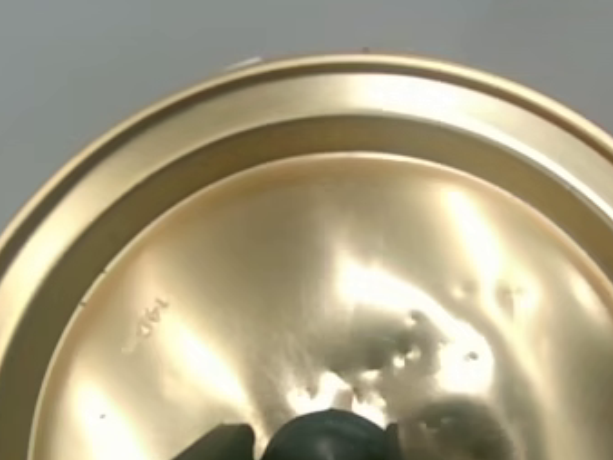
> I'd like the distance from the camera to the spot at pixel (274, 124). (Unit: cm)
14.8 cm, roughly.
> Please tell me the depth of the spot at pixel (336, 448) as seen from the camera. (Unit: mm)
Roughly 118 mm from the viewpoint.
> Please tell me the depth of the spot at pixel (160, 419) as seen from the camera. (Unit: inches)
Around 5.8 in.
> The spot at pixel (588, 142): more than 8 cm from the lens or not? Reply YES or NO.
YES
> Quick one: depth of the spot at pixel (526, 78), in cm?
Its depth is about 43.3 cm.
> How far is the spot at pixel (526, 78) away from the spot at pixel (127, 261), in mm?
~342 mm
